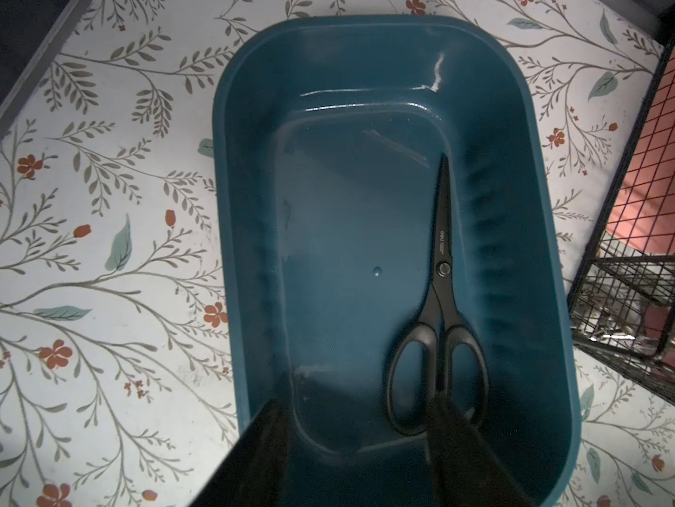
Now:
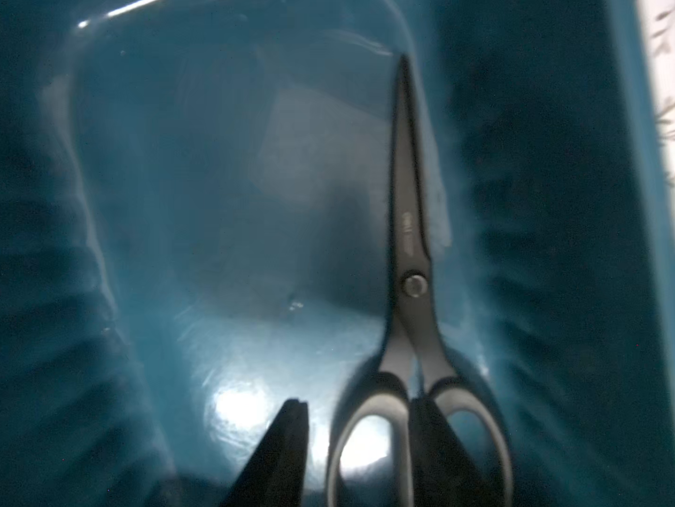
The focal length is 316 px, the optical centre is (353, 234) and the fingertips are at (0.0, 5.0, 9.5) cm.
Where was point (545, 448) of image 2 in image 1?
[506, 359]
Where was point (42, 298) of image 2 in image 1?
[255, 244]
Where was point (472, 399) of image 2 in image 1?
[469, 335]
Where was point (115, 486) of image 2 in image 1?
[269, 361]
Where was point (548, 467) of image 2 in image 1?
[507, 370]
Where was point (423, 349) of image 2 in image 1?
[445, 308]
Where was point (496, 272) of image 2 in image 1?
[484, 268]
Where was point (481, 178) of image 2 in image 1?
[479, 218]
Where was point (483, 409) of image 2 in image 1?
[474, 342]
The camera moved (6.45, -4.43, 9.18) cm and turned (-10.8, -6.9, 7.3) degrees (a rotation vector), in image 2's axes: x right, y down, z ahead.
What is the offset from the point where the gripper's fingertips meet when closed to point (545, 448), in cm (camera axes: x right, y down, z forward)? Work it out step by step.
In image 1: (506, 359)
Lens distortion: small
Corrected for the turn = (506, 359) rotated by (10.8, 6.9, -7.3) degrees = (558, 278)
Disparity in y = 278 − 448 = -170 px
Pixels from centre = 278 − 234 = 44 px
Depth = (focal length × move down − pixels from centre × move ahead) ÷ disparity = (316 × (-4.43) − 44 × 9.18) ÷ (-170) = (-1399.88 − 403.92) ÷ (-170) = -1803.8 ÷ (-170) = 10.6 cm
Right of the camera ≈ 6.4 cm
Down from the camera ≈ 6.7 cm
From the fingertips = (right, down, depth) − fingertips = (6.4, 6.7, 10.6) − (0.0, 5.0, 9.5) = (6.4, 1.7, 1.1) cm
Would the fingertips close on that exact spot? no
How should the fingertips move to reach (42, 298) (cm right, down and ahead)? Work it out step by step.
In image 1: (255, 244)
Lens distortion: small
Corrected for the turn = (255, 244) rotated by (10.8, 6.9, -7.3) degrees = (293, 195)
Disparity in x = 293 − 42 = 251 px
Pixels from centre = 293 − 353 = -60 px
Depth = (focal length × move right − pixels from centre × move ahead) ÷ disparity = (316 × 6.45 − (-60) × 9.18) ÷ 251 = (2038.2 − (-550.8)) ÷ 251 = 2589 ÷ 251 = 10.3 cm
Right of the camera = (x − centre x) × depth ÷ focal length = (42 − 353) × 10.3 ÷ 316 = -10.1 cm
Down from the camera = (y − centre y) × depth ÷ focal length = (298 − 234) × 10.3 ÷ 316 = 2.1 cm
From the fingertips = (right, down, depth) − fingertips = (-10.1, 2.1, 10.3) − (0.0, 5.0, 9.5) = (-10.1, -2.9, 0.8) cm
Would the fingertips close on that exact spot? no
